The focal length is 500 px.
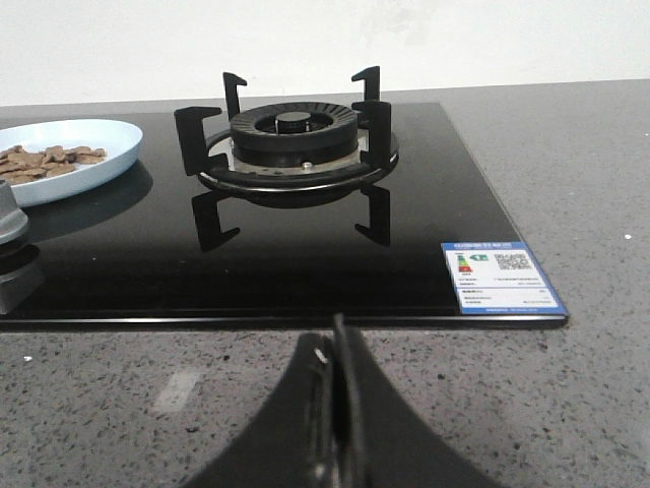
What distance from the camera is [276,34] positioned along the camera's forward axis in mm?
663

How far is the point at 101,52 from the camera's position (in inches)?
27.04

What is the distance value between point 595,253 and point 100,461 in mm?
267

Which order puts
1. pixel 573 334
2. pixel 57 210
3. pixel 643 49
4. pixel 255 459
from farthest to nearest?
pixel 643 49, pixel 57 210, pixel 573 334, pixel 255 459

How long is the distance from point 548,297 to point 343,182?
17.6 centimetres

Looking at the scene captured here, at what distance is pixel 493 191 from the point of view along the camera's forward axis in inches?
13.88

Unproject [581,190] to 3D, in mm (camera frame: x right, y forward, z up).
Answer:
(188, 365, 30)

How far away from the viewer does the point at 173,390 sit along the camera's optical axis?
208 millimetres

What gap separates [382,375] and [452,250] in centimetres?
20.2

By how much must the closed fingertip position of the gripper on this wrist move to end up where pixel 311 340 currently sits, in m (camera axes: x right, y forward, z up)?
(-0.005, -0.008, 0.009)

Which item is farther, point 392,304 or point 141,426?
point 392,304

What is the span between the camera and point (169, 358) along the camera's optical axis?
0.226m

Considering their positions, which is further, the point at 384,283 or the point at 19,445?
the point at 384,283

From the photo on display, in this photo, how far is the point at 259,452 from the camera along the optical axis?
0.226 ft

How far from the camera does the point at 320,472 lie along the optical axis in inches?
2.54

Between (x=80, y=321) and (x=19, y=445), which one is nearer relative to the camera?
(x=19, y=445)

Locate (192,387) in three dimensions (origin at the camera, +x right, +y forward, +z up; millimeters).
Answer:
(-54, 209, -65)

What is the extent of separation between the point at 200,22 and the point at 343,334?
647mm

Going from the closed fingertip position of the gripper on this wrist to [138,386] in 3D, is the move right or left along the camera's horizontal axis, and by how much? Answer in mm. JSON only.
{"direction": "left", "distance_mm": 80}

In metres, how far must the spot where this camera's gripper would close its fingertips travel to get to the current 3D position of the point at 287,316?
0.127

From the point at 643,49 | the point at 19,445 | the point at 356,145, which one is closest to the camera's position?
the point at 19,445

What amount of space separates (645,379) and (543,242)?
0.113 meters

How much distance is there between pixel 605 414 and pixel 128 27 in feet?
2.267

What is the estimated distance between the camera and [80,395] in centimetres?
20.9

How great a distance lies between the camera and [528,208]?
0.342 metres

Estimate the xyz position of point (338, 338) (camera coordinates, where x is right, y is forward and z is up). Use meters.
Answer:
(0.004, 0.108, -0.023)

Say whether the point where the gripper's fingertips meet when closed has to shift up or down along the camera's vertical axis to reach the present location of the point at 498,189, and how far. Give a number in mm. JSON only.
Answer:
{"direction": "up", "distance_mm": 64}
